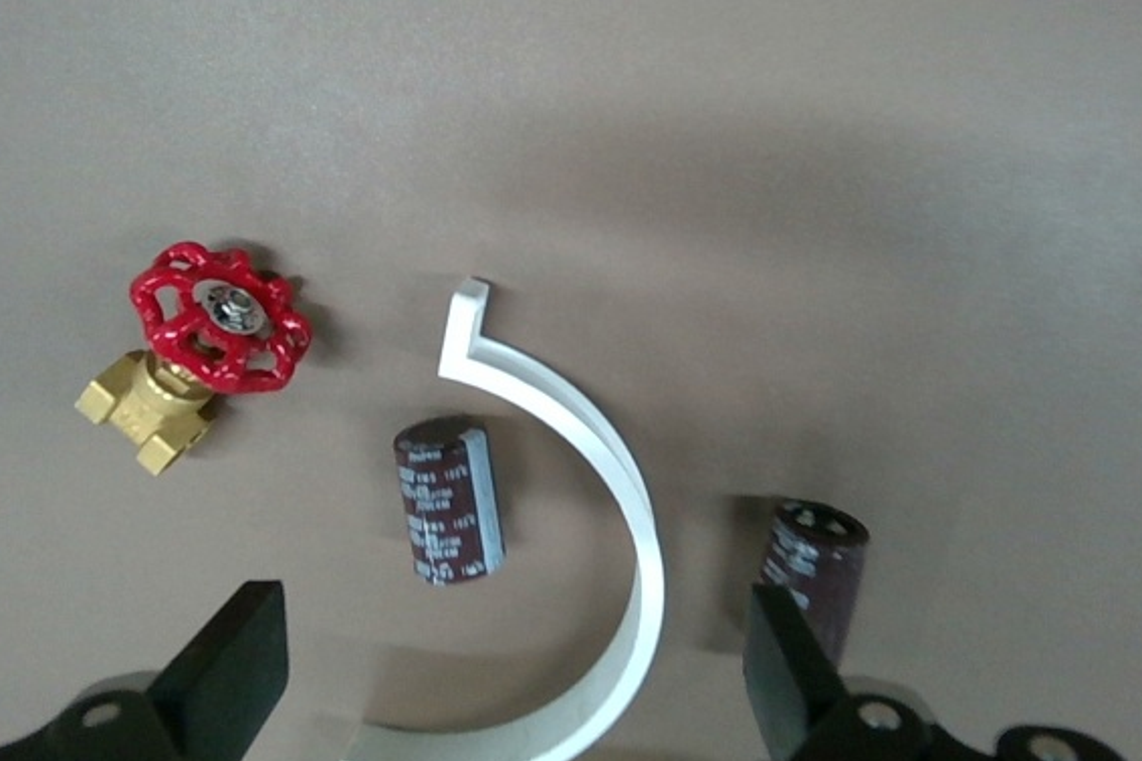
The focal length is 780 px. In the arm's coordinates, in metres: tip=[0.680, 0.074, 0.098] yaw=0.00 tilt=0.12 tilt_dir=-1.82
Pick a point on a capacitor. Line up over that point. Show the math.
Capacitor: at (444, 461)
Where the gripper would land: (543, 454)
Offset right in the picture ≈ -0.028 m
Offset up in the picture ≈ 0.008 m
Picture right, in the arm's axes = (cos(yaw), sin(yaw)) = (cos(0.00), sin(0.00)) = (1.000, 0.000)
Picture up, in the arm's axes = (-sin(yaw), cos(yaw)) = (0.000, 1.000)
Move = offset right × picture right + offset up × picture up = -0.028 × (1.000, 0.000) + 0.008 × (0.000, 1.000) = (-0.028, 0.008) m
Goal = tip + move = (0.680, 0.074) + (-0.028, 0.008) = (0.652, 0.082) m
Length of the move = √((-0.028)² + 0.008²) = 0.029 m
Lined up before the move (within 0.02 m)? 0.029 ≥ 0.02, so no
